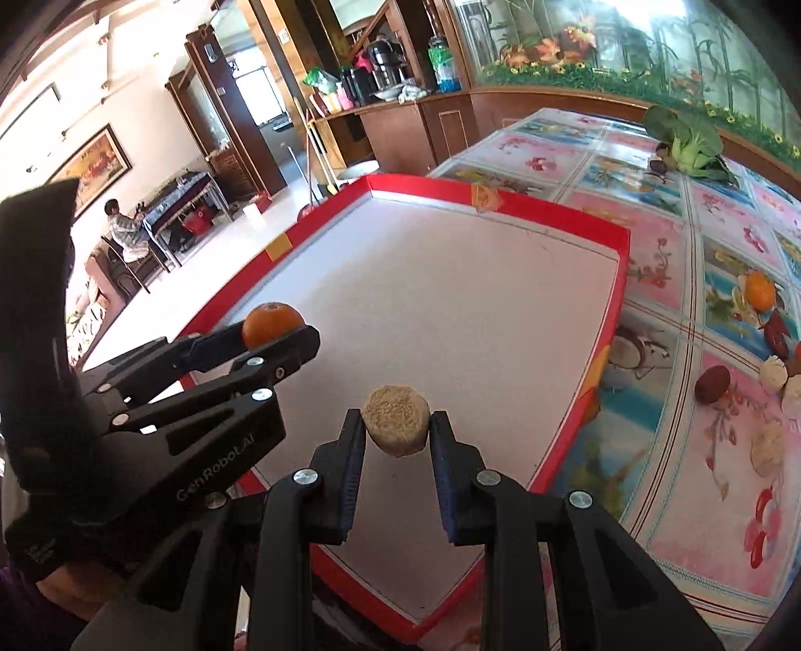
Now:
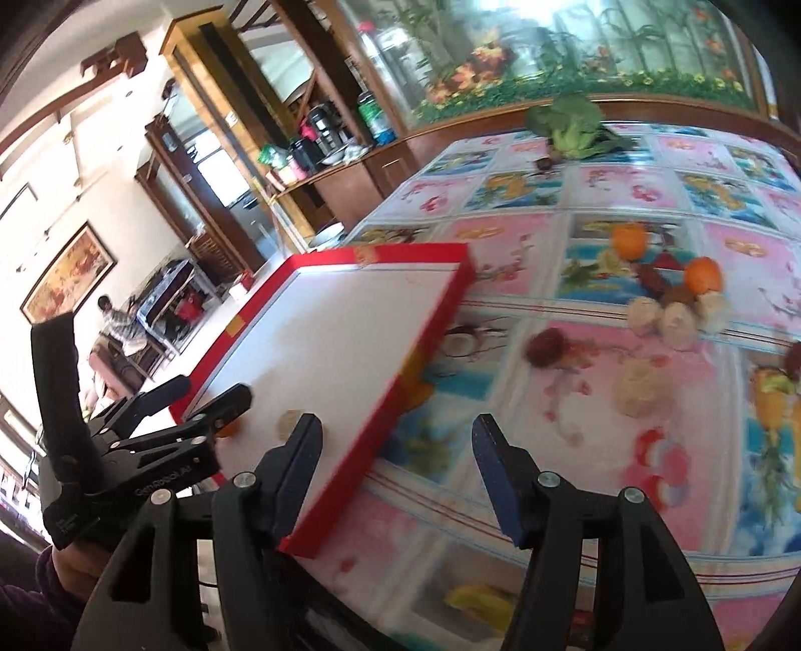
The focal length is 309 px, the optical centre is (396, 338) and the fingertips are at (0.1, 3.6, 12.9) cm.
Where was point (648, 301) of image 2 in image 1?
[779, 363]
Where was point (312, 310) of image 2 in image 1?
[403, 249]
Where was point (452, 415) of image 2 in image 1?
[623, 444]
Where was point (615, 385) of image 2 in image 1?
[752, 439]
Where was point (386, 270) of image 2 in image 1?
[512, 225]
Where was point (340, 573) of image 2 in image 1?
[464, 644]
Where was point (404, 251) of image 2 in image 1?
[540, 209]
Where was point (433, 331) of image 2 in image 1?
[610, 329]
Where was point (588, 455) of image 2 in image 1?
[730, 507]
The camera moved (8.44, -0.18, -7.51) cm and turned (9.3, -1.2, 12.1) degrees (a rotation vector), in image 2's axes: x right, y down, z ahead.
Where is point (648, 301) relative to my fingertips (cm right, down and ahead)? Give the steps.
Same point in image 1: (779, 363)
Lens distortion: too large to triangulate
Estimated depth ≈ 13.9 cm
Right of the camera ≈ 15.1 cm
Down from the camera ≈ -2.2 cm
Offset = (right, down, depth) - fingertips = (15.1, -2.2, 13.9) - (0.1, 3.6, 12.9) = (15.0, -5.8, 1.0) cm
If I closed now, would that point be between the fingertips? no
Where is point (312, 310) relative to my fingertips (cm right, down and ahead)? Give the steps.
Same point in image 1: (403, 249)
Lens distortion: small
Without the rotation = (403, 249) rotated by (-9.3, 1.2, -12.1) degrees = (396, 301)
Shift in x = 396 - 312 = 84 px
Pixels from centre = 396 - 396 = 0 px
Depth = (focal length * move right - pixels from centre * move ahead) / shift = (309 * 8.44 - 0 * (-7.51)) / 84 = (2607.96 - 0) / 84 = 2607.96 / 84 = 31.0 cm
Right of the camera ≈ -8.7 cm
Down from the camera ≈ -2.9 cm
Offset = (right, down, depth) - fingertips = (-8.7, -2.9, 31.0) - (0.1, 3.6, 12.9) = (-8.8, -6.5, 18.1) cm
If I closed now, would that point be between the fingertips? no
